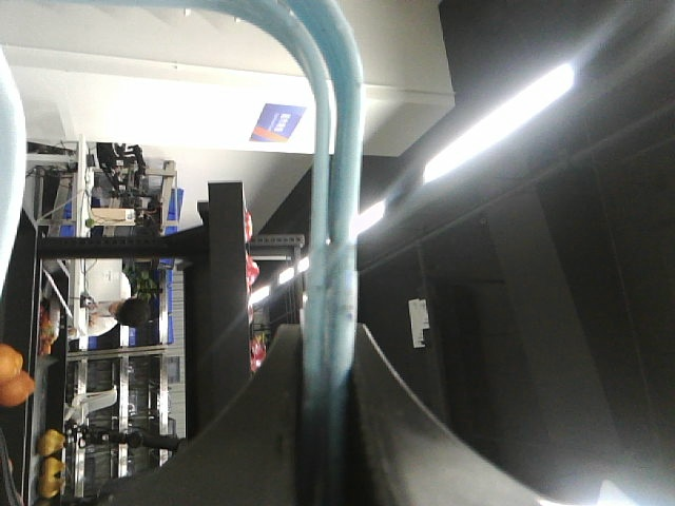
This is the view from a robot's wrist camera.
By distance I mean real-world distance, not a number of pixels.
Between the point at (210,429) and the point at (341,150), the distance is 2 inches.
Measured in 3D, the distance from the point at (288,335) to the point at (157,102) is 142 inches.
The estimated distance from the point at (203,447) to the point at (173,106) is 145 inches.
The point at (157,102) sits 136 inches from the camera.
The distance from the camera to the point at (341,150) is 4 inches.
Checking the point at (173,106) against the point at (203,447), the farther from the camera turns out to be the point at (173,106).
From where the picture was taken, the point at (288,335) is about 4 inches away.
